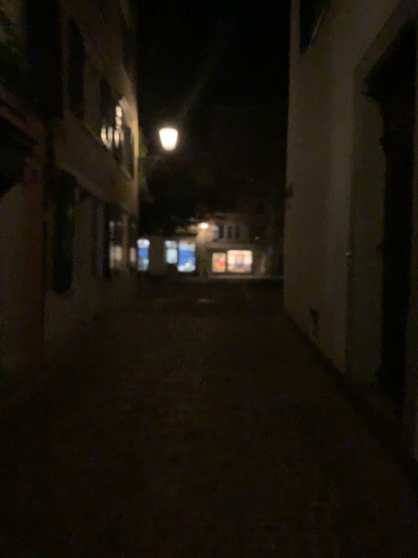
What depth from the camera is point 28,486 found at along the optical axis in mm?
2900

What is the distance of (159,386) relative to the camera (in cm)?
484

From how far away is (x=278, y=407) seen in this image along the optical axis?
4.25m

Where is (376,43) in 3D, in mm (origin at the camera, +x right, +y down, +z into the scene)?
(1402, -1905, 3914)

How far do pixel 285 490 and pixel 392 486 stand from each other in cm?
67

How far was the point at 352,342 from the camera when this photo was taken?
178 inches

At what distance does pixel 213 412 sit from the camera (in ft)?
13.6

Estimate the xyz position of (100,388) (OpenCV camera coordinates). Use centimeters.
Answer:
(-109, 116, 473)

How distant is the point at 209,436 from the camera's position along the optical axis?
3.67 m

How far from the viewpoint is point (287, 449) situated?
3.44m

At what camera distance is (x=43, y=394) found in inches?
176

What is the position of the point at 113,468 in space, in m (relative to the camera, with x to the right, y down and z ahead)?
(-0.64, 1.31, 3.15)

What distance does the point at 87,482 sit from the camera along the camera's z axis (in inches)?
117

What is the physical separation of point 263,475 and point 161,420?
1.18 metres

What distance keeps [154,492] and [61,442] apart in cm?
100
